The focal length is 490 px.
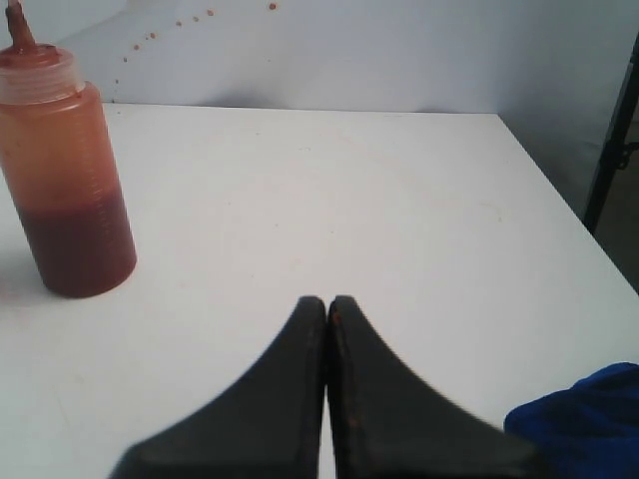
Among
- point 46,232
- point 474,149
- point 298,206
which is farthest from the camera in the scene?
point 474,149

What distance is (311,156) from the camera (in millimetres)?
610

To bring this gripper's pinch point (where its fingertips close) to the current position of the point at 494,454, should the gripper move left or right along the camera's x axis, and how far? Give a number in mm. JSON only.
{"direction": "right", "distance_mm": 18}

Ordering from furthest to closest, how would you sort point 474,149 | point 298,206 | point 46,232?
point 474,149 > point 298,206 > point 46,232

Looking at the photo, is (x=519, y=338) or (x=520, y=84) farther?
(x=520, y=84)

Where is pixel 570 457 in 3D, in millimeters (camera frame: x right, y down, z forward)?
(140, 133, 276)

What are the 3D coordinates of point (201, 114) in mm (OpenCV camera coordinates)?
(-168, -150, 704)

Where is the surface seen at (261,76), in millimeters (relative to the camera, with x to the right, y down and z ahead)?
(-84, -208, 718)

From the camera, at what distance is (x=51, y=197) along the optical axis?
0.334m

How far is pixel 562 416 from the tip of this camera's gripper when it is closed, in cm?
24.0

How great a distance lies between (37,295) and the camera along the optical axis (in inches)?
15.29

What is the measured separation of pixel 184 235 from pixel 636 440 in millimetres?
372

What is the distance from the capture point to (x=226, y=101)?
2.421 feet

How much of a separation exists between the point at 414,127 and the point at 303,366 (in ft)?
2.145

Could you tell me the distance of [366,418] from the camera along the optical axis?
6.5cm

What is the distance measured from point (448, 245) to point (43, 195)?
13.33 inches

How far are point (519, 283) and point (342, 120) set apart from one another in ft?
1.224

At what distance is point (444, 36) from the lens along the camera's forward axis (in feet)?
2.273

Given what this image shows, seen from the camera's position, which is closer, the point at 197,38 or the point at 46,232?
the point at 46,232

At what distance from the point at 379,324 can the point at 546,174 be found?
1.910ft

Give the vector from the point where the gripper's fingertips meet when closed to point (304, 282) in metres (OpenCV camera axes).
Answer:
(-0.014, 0.020, 0.294)

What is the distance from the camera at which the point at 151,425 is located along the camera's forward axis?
0.992ft

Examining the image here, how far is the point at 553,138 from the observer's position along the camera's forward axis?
0.786m

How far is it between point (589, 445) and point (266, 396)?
0.275 metres

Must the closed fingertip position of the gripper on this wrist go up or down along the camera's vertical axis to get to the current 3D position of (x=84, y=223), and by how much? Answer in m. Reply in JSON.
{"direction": "up", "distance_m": 0.031}

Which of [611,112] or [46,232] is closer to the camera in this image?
[46,232]

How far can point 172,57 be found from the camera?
699 millimetres
